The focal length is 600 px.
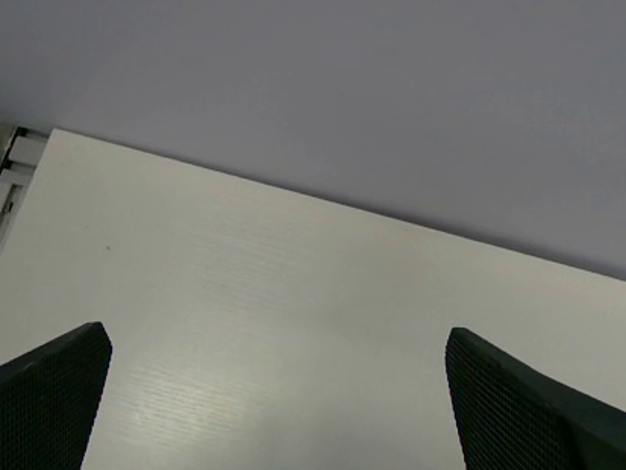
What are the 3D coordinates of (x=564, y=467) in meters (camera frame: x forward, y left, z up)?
(0.082, -0.035, -0.033)

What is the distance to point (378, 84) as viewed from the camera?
0.314 metres

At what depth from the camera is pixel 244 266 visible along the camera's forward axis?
432 mm

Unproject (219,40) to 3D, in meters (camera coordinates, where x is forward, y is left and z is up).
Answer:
(0.312, 0.049, 0.101)

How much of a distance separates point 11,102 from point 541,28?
1.204 feet

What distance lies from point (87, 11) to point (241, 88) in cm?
9.1

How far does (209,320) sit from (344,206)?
0.434 feet

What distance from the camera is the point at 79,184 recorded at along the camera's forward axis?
1.445ft

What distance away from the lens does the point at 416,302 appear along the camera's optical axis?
1.429 ft

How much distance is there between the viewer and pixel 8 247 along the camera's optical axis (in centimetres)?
41.9

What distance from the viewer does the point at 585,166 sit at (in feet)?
1.105

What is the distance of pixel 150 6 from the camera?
11.79 inches

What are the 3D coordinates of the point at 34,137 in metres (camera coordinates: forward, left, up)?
(0.469, 0.222, 0.078)

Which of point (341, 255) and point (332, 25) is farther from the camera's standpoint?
point (341, 255)

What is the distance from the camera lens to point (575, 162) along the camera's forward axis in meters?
0.336

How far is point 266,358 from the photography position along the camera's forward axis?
0.411 m

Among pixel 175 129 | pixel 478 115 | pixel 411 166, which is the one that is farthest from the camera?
pixel 175 129

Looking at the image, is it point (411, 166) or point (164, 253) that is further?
point (164, 253)

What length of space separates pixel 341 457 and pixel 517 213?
204 mm

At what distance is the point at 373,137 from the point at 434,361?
6.64 inches

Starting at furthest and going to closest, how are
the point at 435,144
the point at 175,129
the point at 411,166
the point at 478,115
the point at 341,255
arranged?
the point at 341,255 → the point at 175,129 → the point at 411,166 → the point at 435,144 → the point at 478,115

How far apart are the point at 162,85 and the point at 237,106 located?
47mm

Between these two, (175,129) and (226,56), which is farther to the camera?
(175,129)
